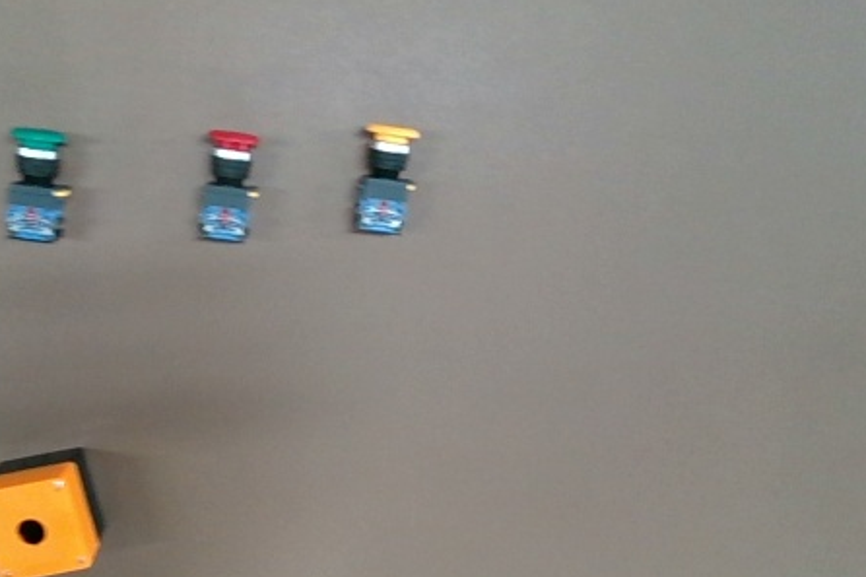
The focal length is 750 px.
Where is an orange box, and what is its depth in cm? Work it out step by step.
Pixel: (37, 515)
Edges: (23, 458), (50, 574)
Size in the image = √((50 - 23)² + (574 - 458)²) = 119 px
Real size ≈ 9.5 cm
Distance = focal length × real size / size in the image = 750 × 9.5 / 119 = 59.9 cm
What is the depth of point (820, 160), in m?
0.596
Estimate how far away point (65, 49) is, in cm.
53.4
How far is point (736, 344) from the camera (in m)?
0.635
